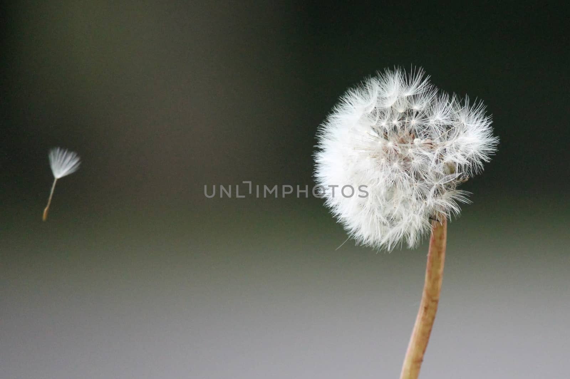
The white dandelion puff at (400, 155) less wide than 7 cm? yes
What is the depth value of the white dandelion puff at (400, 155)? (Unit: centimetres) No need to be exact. ~11 cm
